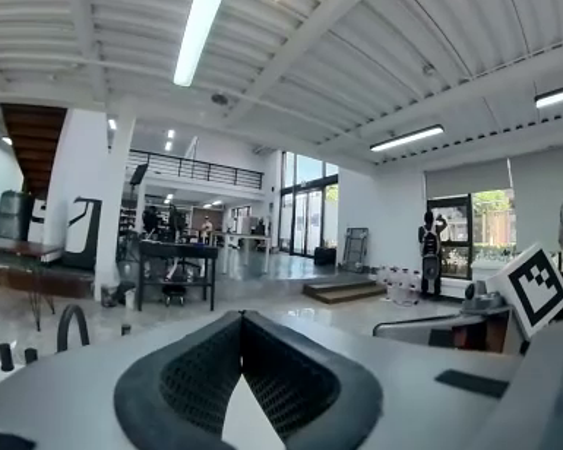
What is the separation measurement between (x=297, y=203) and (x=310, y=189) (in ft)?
1.717

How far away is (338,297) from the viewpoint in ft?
12.787

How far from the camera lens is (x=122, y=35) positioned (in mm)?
1372

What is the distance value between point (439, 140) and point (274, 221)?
4.065 m

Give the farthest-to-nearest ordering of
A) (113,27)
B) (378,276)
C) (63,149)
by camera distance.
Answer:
(378,276) → (63,149) → (113,27)

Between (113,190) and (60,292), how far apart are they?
1586 mm

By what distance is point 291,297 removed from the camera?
400.6 cm

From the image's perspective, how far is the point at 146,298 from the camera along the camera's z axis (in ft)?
9.001

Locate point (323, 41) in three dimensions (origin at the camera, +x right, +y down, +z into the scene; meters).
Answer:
(0.476, -1.741, 1.731)

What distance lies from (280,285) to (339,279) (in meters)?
1.476

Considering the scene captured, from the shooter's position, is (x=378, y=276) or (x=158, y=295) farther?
(x=378, y=276)

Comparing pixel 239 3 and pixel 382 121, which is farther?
pixel 382 121

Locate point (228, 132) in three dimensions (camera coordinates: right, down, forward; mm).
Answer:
(-825, -1506, 3297)

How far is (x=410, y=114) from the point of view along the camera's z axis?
9.029ft

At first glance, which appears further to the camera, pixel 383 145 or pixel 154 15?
pixel 383 145

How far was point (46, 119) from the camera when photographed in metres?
2.132

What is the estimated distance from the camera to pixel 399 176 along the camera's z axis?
491.5 centimetres

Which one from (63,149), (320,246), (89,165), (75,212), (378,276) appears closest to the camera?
(63,149)

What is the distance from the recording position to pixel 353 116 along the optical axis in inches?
124.31

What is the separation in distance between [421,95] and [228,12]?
252.9 cm

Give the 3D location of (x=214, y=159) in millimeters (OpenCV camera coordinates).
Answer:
(-1706, -1675, 5318)

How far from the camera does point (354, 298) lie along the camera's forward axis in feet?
13.380

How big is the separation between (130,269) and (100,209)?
3.295 feet
